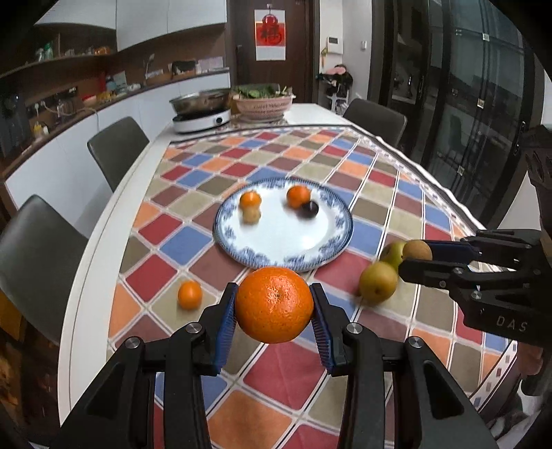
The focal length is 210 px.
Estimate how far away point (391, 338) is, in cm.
20.0
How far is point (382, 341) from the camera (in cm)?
7.0
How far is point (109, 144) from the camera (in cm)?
61.3
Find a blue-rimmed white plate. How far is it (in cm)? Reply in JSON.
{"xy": [293, 257], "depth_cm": 28.0}
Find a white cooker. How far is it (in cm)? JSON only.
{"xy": [202, 119], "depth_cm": 67.7}
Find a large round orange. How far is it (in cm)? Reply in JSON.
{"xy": [274, 304], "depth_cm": 8.6}
